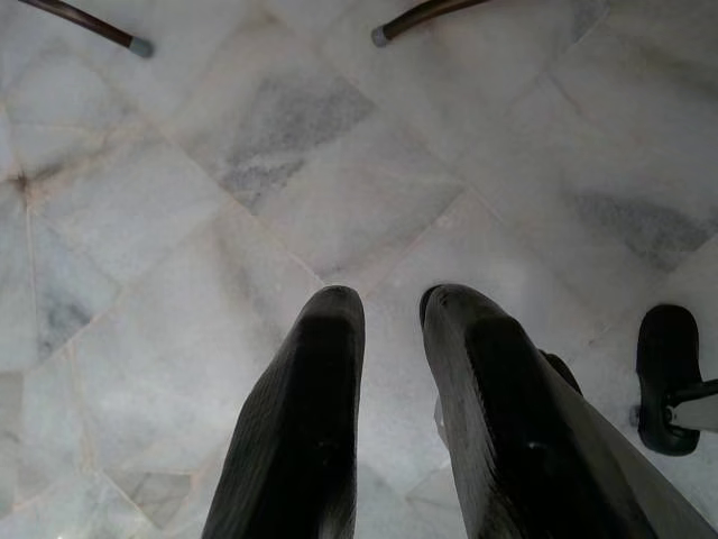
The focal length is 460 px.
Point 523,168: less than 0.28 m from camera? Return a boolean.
false
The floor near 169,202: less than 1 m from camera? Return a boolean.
true
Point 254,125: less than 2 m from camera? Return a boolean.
true
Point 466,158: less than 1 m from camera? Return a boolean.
true
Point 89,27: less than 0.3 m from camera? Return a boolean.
false
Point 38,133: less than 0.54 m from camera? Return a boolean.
false
